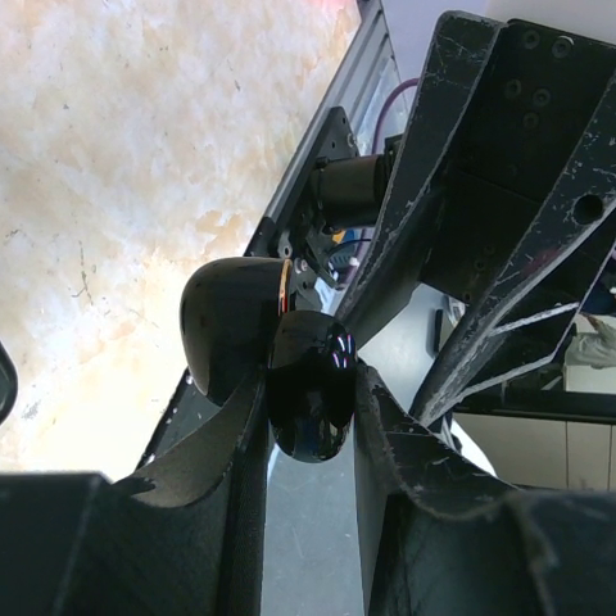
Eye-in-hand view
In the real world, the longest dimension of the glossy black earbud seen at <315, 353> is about 3.7 cm.
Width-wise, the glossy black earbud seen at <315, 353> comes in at 2.1 cm.
